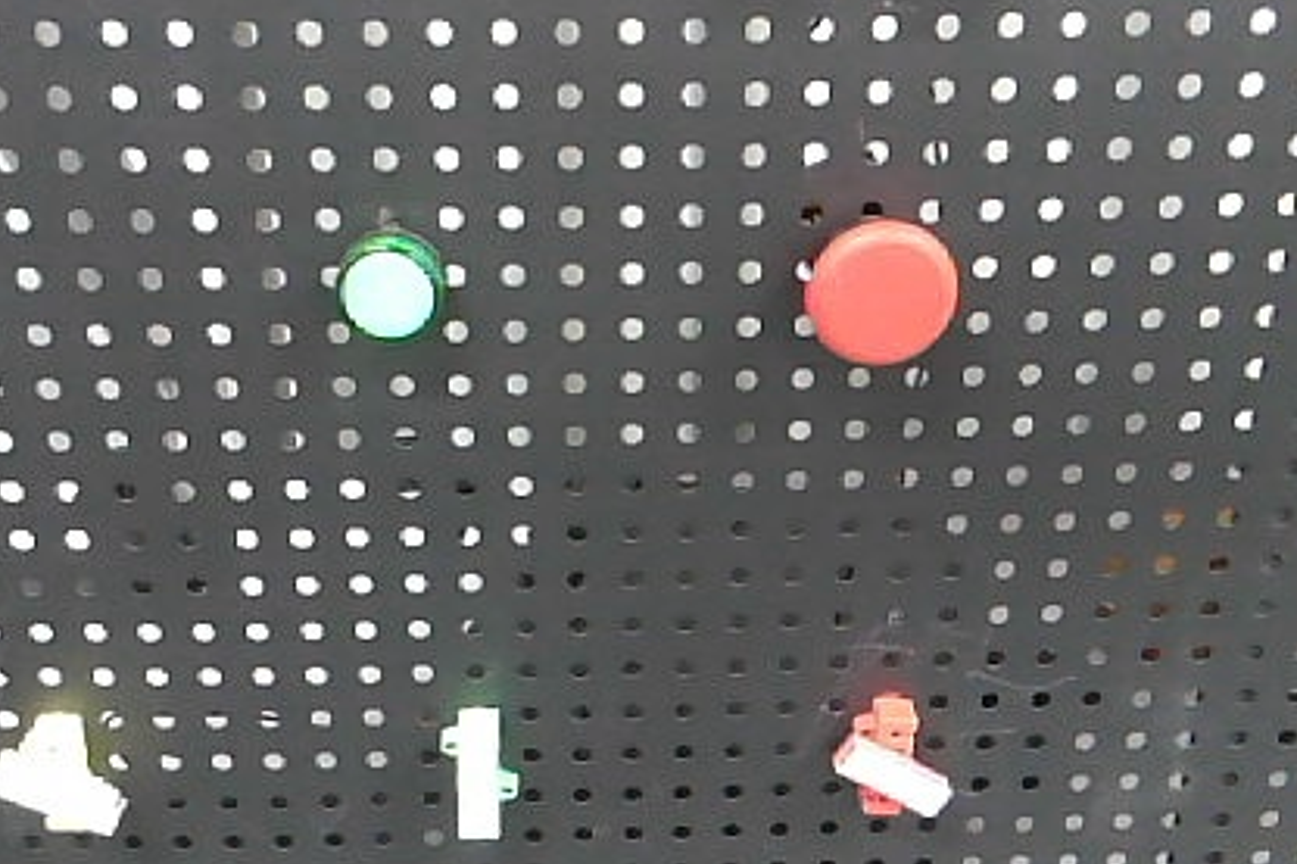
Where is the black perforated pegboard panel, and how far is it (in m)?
(322, 419), 0.423 m
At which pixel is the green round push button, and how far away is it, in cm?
(391, 285), 39.3 cm
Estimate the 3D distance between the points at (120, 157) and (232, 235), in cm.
3.3
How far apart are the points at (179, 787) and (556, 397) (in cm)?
17.8
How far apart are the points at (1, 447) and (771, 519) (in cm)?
21.8
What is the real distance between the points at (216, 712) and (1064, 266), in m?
0.279
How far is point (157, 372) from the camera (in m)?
0.415
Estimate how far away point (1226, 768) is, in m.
0.493
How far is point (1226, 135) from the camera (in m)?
0.401
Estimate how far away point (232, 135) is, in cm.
38.9
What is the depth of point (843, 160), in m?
0.396
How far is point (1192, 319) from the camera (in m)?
0.422
